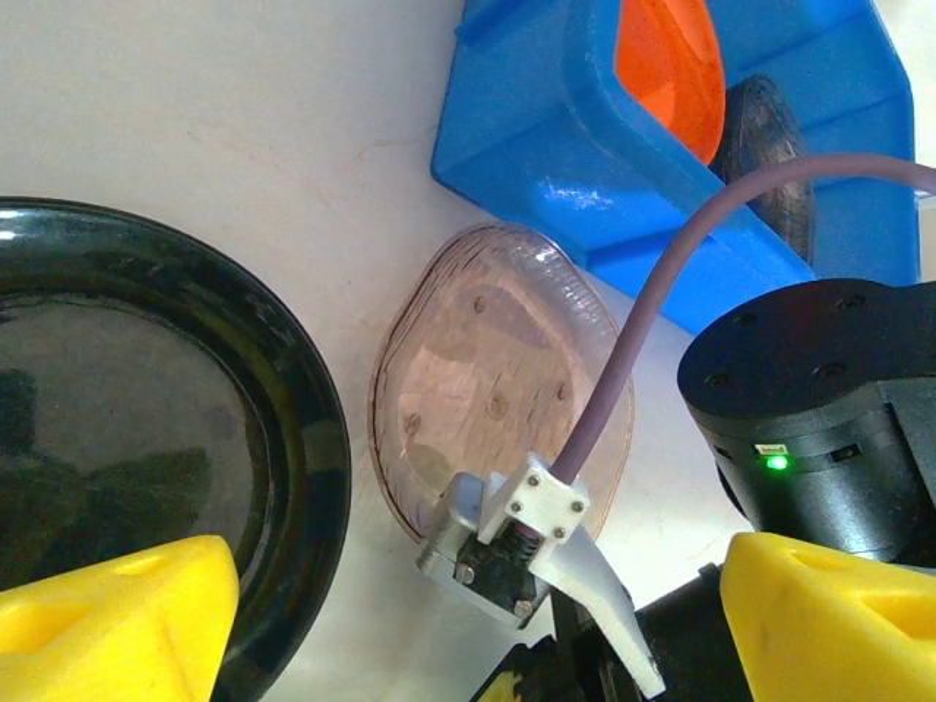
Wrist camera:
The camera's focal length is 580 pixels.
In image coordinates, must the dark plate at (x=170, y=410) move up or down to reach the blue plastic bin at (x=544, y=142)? up
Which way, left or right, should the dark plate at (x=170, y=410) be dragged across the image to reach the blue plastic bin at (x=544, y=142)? right
